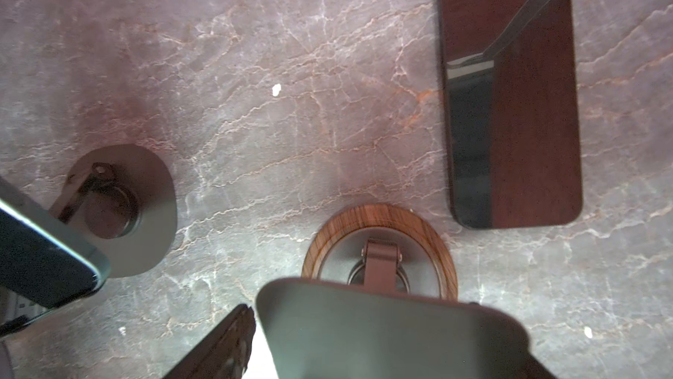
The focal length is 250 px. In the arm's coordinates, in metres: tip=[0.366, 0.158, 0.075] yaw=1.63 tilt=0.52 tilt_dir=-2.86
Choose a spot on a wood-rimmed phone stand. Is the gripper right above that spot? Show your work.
Wood-rimmed phone stand: pixel (317, 245)
Spot straight below the gripper: (361, 272)
Offset right in the picture ≈ -0.028 m
Offset up in the picture ≈ 0.013 m
Picture right, in the arm's axes = (cos(yaw), sin(yaw)) = (cos(1.63), sin(1.63)) = (-0.059, 0.998)
Picture up, in the arm's axes = (-sin(yaw), cos(yaw)) = (-0.998, -0.059)
Move = offset right · picture right + offset up · picture up = -0.028 · (-0.059, 0.998) + 0.013 · (-0.998, -0.059) = (-0.011, -0.029) m
New position = tip + move = (0.366, 0.158) + (-0.011, -0.029) = (0.355, 0.129) m
Distance to move = √((-0.011)² + (-0.029)²) = 0.031 m
Lined up (within 0.02 m)? 0.031 ≥ 0.02, so no
